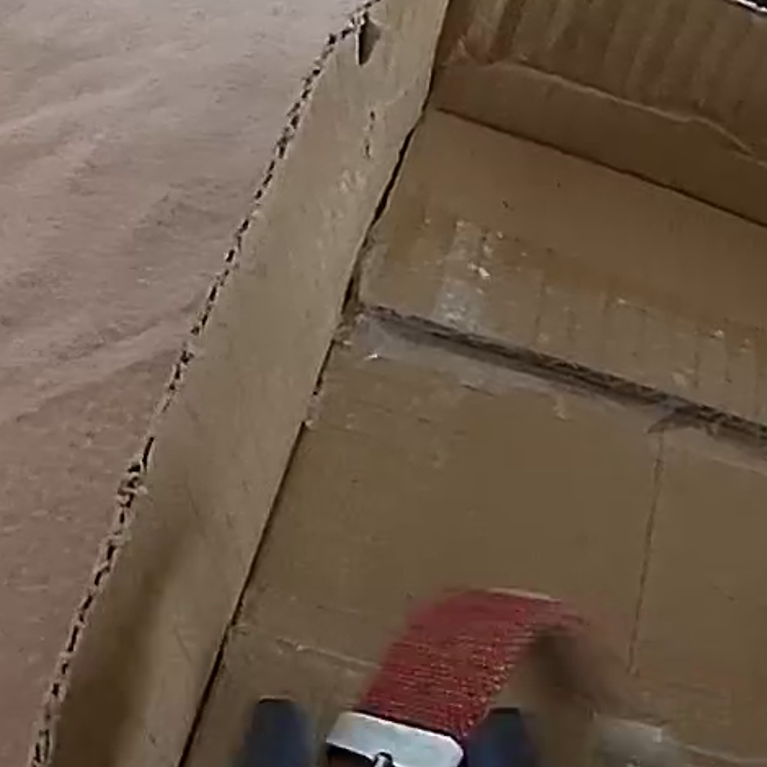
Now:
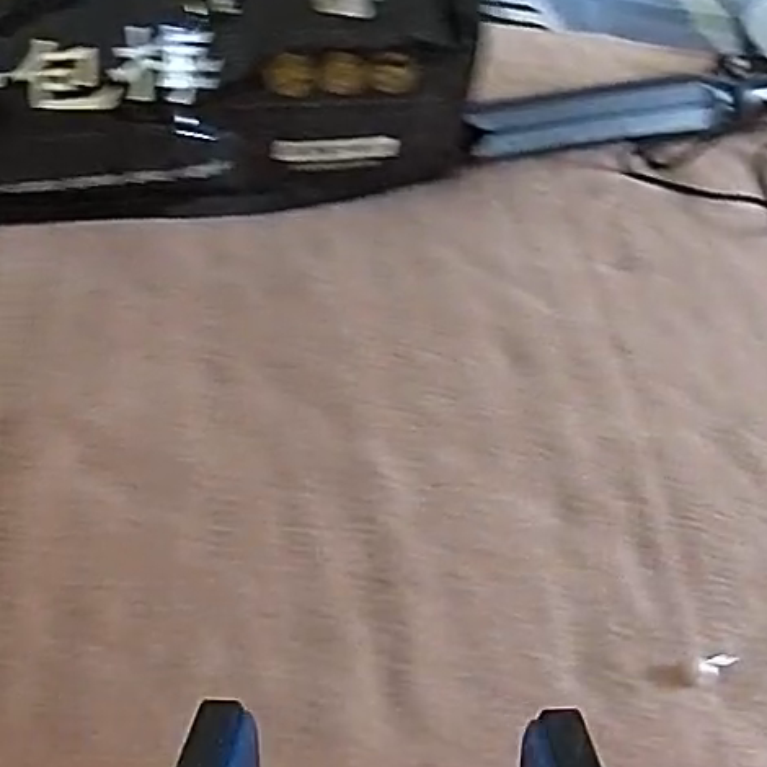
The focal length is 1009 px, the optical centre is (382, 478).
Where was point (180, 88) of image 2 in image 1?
out of view
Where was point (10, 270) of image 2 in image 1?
out of view
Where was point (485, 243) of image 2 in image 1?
out of view
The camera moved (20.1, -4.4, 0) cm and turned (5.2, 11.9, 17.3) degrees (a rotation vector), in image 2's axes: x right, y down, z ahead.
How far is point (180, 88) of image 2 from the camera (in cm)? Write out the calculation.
In image 1: out of view, so can't triangulate
Depth by eye ≈ 34.8 cm
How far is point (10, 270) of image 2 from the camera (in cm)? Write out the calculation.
In image 1: out of view, so can't triangulate
Depth by eye ≈ 34.1 cm
